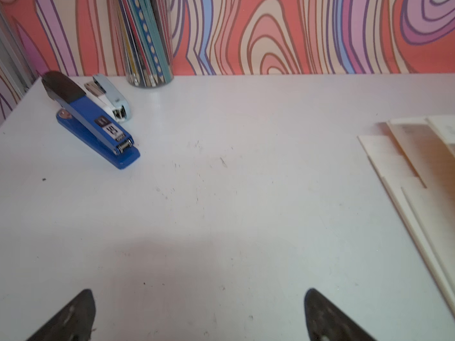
Q1. Fingertips to the blue stapler at pixel (81,116), what's the distance?
A. 0.23 m
B. 0.12 m
A1. A. 0.23 m

